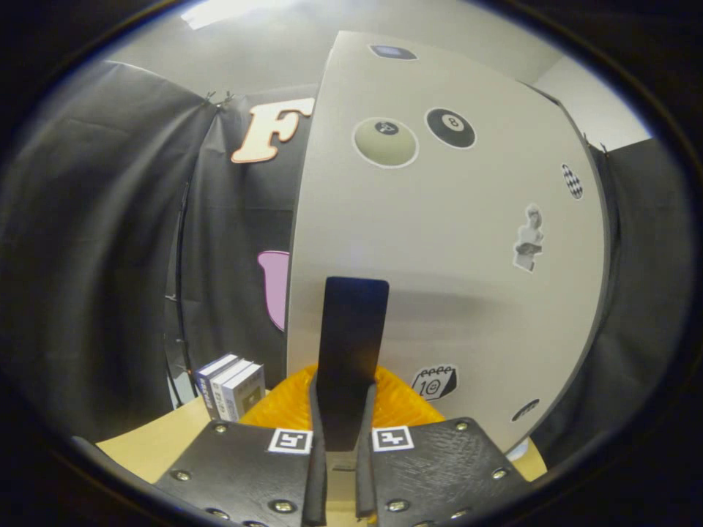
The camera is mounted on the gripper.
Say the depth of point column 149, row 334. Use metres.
0.506 metres
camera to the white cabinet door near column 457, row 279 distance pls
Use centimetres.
14.1 centimetres
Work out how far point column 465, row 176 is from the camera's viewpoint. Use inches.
5.4 inches
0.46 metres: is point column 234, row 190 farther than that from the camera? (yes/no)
yes
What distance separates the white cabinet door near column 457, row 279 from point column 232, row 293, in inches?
25.9 inches
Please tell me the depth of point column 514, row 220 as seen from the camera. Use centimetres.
14.4 centimetres
